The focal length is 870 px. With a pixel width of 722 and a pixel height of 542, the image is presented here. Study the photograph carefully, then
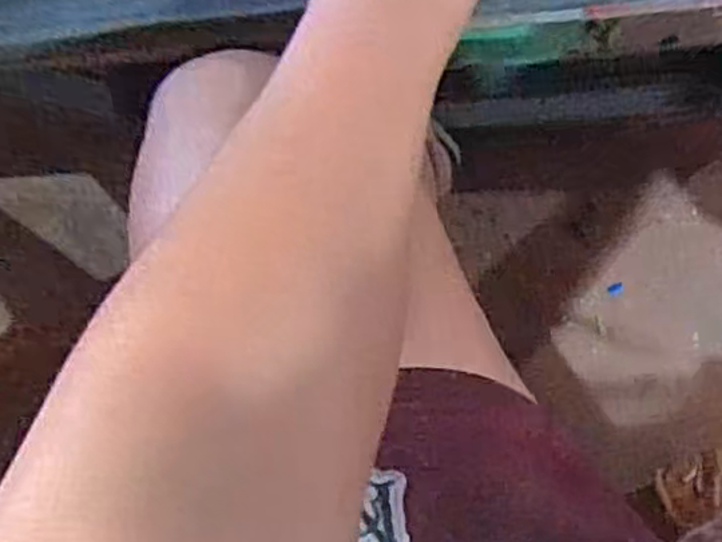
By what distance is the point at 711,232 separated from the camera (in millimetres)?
856

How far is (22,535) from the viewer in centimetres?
20.1

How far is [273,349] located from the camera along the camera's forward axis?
23.3cm

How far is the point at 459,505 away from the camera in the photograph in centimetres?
34.2

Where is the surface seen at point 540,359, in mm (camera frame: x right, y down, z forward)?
(190, 92, 882)

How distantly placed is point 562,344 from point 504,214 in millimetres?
148

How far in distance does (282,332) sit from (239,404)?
0.026 m

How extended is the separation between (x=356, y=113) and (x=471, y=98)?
56.2 cm

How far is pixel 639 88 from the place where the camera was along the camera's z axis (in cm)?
83.8

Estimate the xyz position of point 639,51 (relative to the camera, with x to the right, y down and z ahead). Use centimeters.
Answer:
(27.2, -21.1, 82.7)

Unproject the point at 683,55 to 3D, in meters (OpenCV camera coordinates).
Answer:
(0.315, -0.209, 0.824)

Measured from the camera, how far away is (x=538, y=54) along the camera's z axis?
83.1 cm

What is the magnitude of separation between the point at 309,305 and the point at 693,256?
709 millimetres

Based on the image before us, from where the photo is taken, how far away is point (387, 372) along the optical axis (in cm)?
28.2

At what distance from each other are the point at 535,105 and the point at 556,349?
0.810 feet

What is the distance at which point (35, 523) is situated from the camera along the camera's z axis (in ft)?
0.665

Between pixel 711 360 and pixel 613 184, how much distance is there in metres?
0.213

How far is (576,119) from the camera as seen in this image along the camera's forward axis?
2.786 ft
